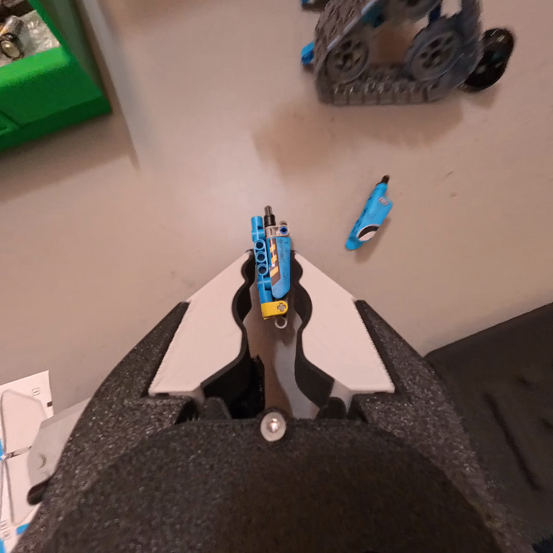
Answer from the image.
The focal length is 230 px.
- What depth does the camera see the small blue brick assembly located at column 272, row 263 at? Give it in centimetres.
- 13.7 cm
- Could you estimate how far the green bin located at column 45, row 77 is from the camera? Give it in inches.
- 5.7 in
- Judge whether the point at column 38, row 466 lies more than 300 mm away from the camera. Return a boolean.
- false
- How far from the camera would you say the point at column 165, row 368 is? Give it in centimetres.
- 6.8 cm
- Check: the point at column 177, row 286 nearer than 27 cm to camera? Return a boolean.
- true
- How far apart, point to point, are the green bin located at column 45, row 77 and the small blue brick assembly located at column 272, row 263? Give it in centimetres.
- 18.5 cm
